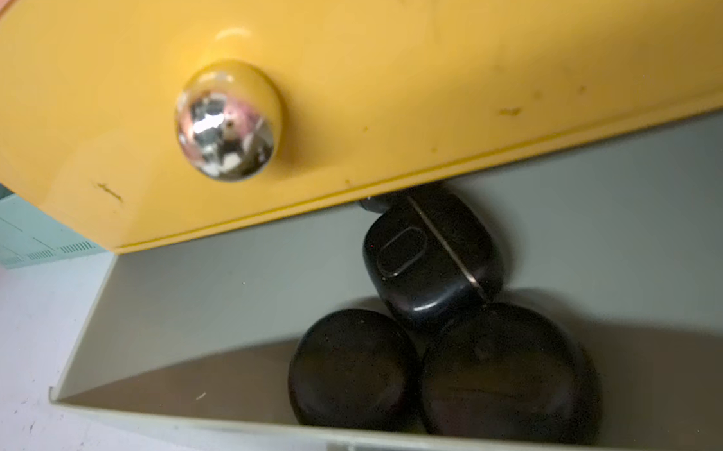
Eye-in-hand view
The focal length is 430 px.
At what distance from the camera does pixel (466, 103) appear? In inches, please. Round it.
about 4 in
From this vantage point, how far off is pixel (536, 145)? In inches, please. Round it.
about 4 in
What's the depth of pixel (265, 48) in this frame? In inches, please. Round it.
about 3 in
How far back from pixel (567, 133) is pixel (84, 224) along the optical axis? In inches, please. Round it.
about 2 in
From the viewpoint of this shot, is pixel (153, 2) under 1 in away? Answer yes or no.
no
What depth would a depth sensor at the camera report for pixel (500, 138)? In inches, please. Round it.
about 4 in
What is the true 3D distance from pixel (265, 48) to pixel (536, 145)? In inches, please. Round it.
about 2 in
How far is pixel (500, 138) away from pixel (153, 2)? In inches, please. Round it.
about 3 in
